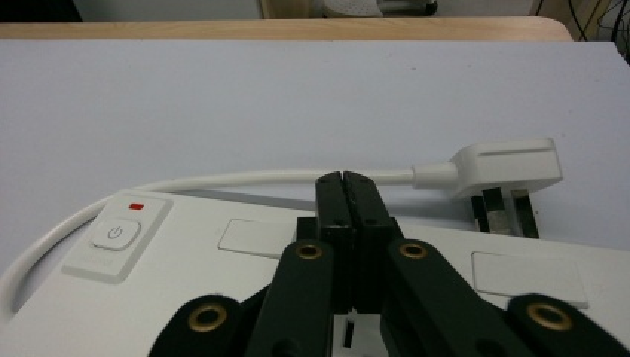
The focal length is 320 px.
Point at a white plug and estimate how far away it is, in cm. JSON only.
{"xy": [510, 165], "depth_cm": 11.9}
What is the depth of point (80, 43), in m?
0.341
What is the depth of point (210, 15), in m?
1.353
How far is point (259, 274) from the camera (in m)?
0.110
